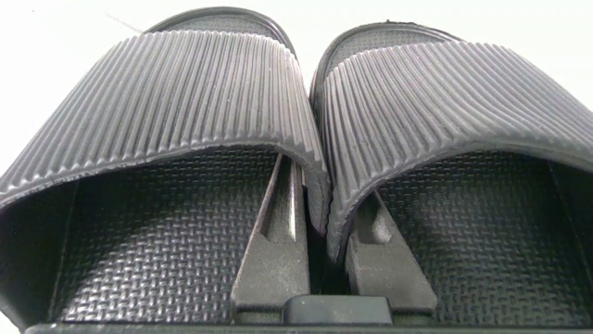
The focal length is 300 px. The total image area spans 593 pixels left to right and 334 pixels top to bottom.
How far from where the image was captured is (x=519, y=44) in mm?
302

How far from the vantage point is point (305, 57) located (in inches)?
12.45

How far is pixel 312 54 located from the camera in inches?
12.44

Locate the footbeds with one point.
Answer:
(158, 231)

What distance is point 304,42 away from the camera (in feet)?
1.066
